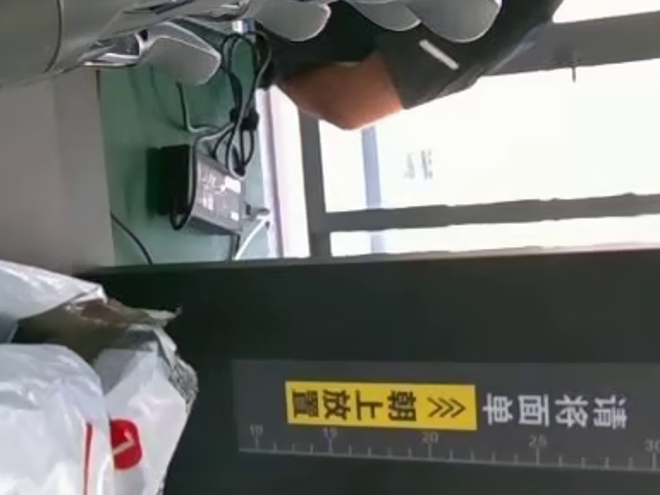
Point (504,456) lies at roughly 34 cm from the camera.
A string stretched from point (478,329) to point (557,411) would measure 5 cm.
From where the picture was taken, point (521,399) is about 34 cm away.
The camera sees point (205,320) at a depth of 37 cm.
